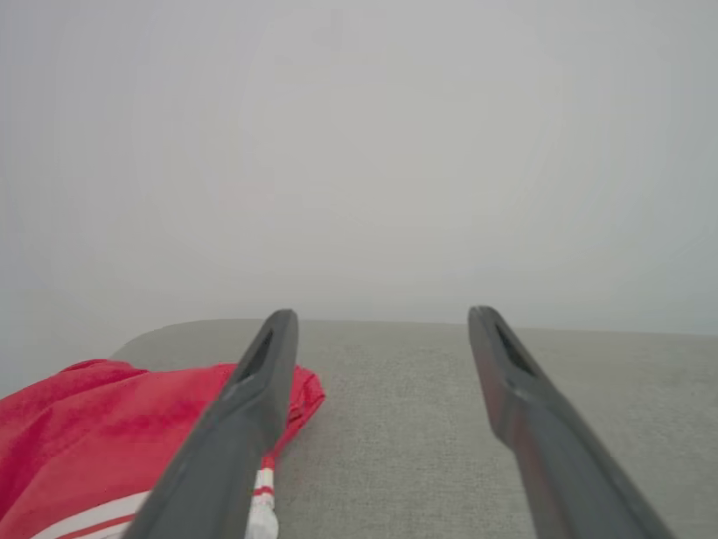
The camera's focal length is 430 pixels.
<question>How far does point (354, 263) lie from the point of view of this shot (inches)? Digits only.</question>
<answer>24.8</answer>
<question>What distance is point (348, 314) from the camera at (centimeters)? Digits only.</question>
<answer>66.1</answer>
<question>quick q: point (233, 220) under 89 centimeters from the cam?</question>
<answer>Yes</answer>
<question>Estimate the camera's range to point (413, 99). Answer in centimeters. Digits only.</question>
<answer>53.6</answer>
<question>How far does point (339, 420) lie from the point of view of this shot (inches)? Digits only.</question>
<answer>13.7</answer>
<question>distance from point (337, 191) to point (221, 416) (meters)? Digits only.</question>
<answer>0.533</answer>
